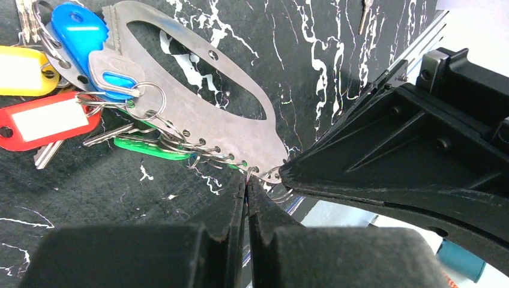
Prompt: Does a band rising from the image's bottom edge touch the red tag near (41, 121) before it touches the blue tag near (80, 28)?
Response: yes

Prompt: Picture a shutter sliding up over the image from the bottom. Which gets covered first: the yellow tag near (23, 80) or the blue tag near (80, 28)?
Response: the yellow tag

